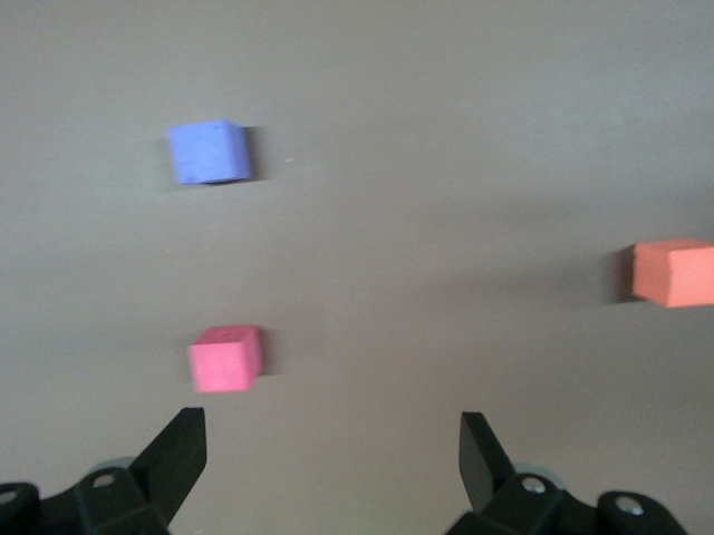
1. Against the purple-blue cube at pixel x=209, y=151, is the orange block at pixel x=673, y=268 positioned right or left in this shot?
right
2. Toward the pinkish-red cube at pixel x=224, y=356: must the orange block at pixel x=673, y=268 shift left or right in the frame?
left
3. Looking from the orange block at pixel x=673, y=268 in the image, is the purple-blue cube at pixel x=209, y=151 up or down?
up
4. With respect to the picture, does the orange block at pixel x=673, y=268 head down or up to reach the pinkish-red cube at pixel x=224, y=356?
down
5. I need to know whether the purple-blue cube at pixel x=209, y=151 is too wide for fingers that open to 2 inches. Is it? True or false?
true
